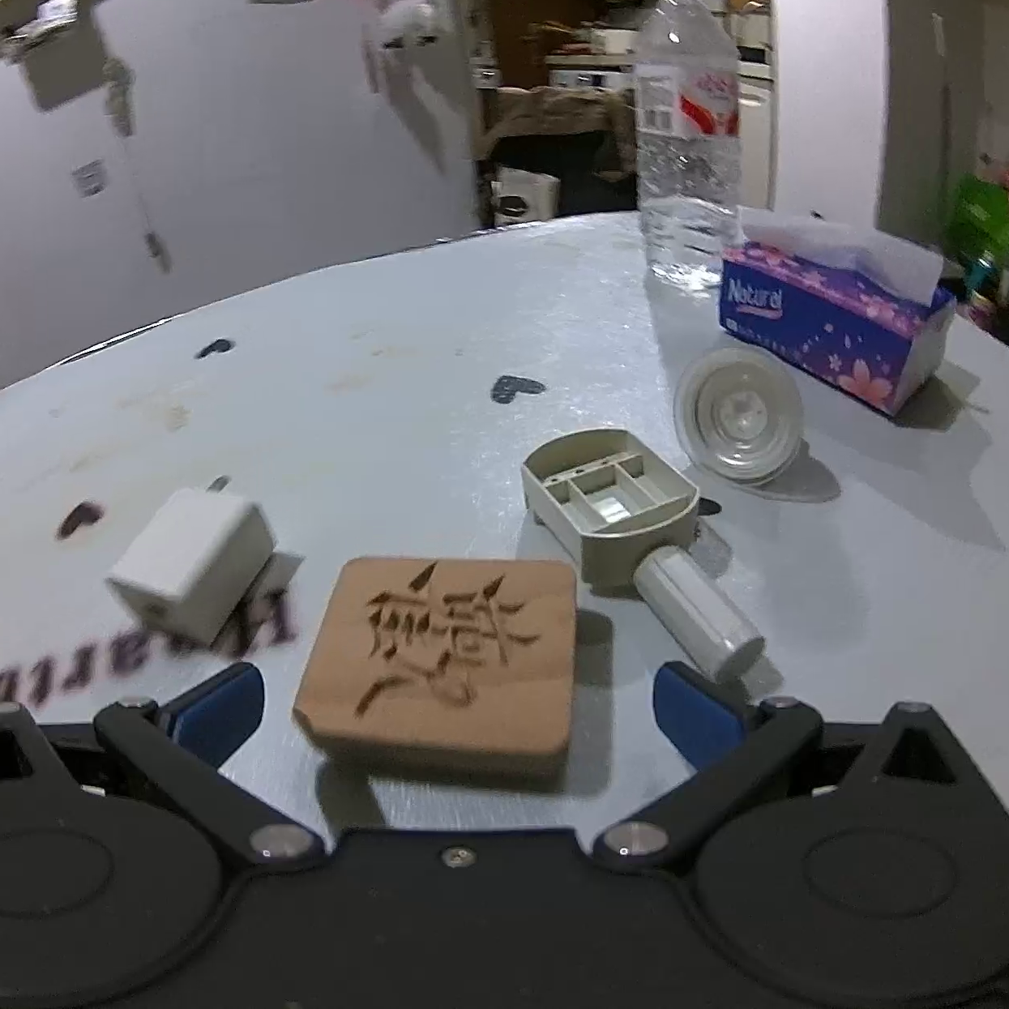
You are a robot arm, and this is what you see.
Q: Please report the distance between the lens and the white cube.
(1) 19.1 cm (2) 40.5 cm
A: (1) 19.1 cm
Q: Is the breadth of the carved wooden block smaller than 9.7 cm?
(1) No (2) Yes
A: (2) Yes
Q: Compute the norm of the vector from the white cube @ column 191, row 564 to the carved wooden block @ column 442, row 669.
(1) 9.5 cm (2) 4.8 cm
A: (1) 9.5 cm
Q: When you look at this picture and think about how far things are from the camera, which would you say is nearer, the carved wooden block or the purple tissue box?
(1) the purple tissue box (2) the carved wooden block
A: (2) the carved wooden block
